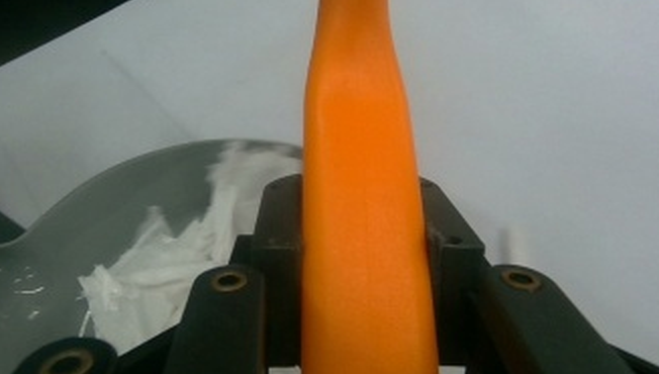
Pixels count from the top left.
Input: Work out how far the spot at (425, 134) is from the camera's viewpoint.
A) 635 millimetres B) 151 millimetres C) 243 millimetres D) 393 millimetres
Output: C)
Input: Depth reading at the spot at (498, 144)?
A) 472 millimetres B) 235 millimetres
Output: B)
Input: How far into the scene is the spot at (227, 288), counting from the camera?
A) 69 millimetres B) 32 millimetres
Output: A)
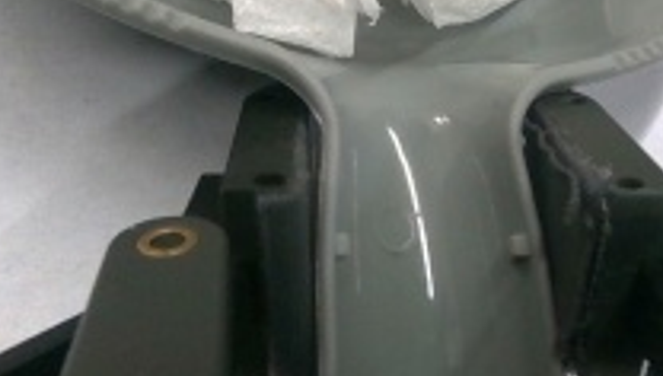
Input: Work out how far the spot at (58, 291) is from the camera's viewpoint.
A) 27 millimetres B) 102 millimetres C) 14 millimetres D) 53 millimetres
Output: B)
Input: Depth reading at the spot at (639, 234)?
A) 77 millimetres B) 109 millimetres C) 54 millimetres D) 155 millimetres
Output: A)
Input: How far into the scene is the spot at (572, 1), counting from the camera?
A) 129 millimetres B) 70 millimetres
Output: A)
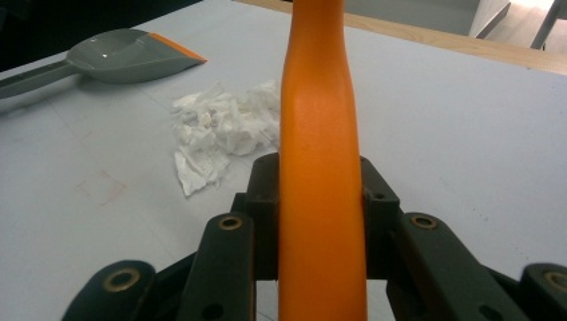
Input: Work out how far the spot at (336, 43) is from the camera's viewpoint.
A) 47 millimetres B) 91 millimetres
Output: B)
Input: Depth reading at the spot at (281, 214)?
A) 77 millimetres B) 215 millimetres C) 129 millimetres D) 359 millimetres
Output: A)
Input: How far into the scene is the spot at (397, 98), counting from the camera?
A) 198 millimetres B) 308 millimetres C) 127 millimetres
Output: B)
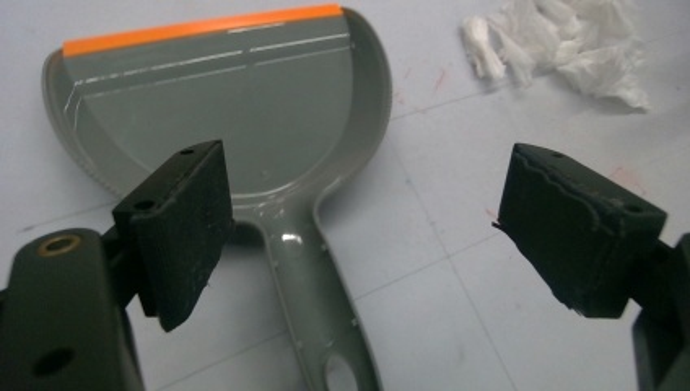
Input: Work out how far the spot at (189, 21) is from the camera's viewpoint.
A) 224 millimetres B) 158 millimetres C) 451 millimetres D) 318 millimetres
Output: A)
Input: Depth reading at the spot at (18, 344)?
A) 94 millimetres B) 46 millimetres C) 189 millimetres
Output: B)
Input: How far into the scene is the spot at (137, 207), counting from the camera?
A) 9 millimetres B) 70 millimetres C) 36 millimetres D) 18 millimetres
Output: B)
